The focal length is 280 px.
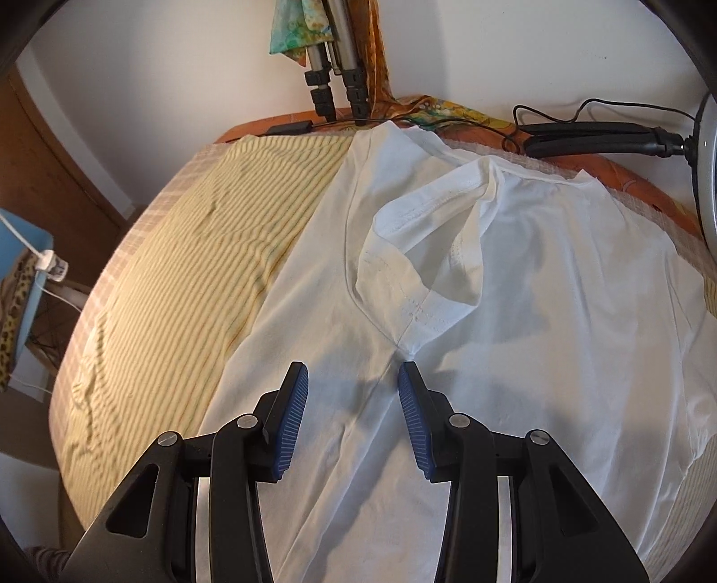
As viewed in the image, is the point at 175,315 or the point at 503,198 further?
the point at 175,315

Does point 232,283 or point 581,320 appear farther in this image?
point 232,283

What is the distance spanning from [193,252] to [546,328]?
0.917 feet

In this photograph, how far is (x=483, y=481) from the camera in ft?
0.161

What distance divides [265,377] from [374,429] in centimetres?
6.3

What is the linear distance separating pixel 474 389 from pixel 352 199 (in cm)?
14.4

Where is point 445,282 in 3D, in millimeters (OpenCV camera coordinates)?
(49, -8, 142)

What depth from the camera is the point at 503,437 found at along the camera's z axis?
0.068 meters

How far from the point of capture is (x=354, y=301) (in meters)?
0.149

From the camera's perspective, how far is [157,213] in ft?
1.017

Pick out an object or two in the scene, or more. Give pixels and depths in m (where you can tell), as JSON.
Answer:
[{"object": "wall stand folded tripod legs", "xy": [334, 67], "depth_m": 0.228}, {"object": "short sleeve", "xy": [429, 250], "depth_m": 0.155}, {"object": "coloured cloth", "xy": [297, 32]}, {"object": "ring light", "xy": [705, 170]}]

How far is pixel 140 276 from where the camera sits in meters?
0.237

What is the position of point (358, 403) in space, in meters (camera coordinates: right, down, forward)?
(0.002, 0.050, 0.123)

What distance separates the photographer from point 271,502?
0.105 metres

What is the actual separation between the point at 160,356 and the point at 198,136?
56.6 centimetres

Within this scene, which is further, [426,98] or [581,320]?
[426,98]

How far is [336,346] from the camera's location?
0.138 metres

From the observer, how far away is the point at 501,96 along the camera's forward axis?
8.44 inches
